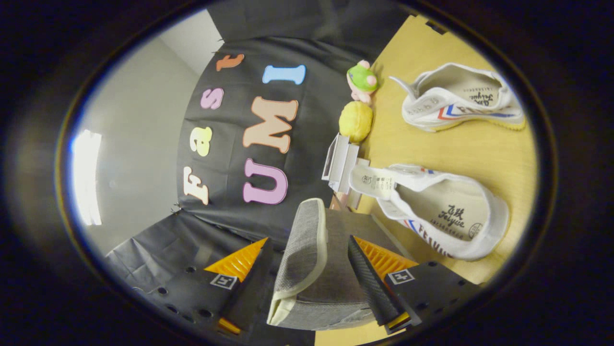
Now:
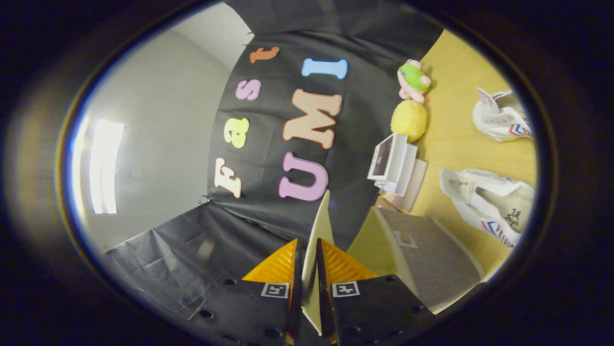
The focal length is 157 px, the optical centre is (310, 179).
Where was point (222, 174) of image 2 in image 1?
[190, 182]
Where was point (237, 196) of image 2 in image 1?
[205, 203]
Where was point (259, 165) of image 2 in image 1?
[223, 172]
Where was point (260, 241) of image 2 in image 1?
[231, 245]
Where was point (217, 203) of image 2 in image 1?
[188, 211]
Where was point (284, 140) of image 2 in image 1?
[244, 147]
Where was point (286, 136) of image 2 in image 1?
[245, 143]
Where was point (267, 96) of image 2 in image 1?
[229, 104]
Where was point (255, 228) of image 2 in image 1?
[226, 233]
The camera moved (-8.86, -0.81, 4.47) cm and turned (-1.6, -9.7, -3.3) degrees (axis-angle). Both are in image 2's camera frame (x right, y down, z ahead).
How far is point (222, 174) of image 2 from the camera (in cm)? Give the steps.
Same point in image 1: (190, 182)
Lens distortion: too large to triangulate
Estimated depth: about 119.7 cm
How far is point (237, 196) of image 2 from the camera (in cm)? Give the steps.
Same point in image 1: (205, 203)
Lens distortion: too large to triangulate
Estimated depth: about 120.7 cm
